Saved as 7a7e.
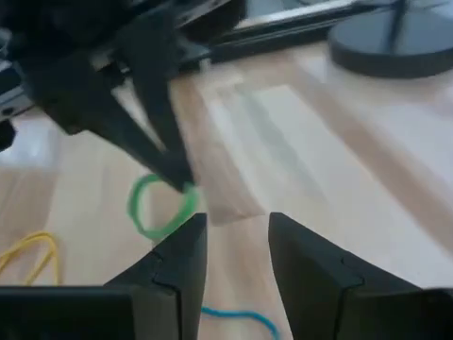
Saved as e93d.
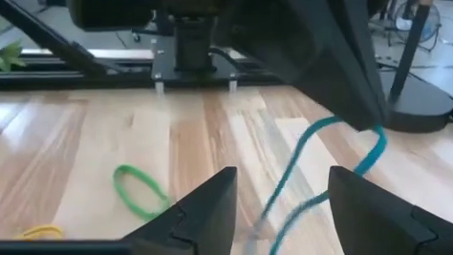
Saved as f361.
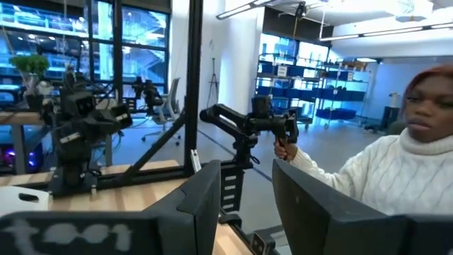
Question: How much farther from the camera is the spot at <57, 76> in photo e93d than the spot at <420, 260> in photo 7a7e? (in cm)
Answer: 25.8 cm.

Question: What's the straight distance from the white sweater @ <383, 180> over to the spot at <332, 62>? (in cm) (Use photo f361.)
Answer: 533.3 cm.

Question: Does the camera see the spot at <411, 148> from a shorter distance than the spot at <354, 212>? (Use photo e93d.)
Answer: No.

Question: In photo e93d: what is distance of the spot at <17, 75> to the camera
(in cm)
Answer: 44.7 cm.

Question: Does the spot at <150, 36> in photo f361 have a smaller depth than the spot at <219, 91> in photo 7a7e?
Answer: No.

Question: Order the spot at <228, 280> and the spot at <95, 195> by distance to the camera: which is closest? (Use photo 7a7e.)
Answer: The spot at <228, 280>.

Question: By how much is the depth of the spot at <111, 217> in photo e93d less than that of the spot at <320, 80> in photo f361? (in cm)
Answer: 512.8 cm.

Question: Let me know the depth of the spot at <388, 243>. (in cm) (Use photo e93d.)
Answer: 6.7 cm.

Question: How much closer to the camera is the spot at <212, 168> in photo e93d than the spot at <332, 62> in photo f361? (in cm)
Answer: 506.6 cm.

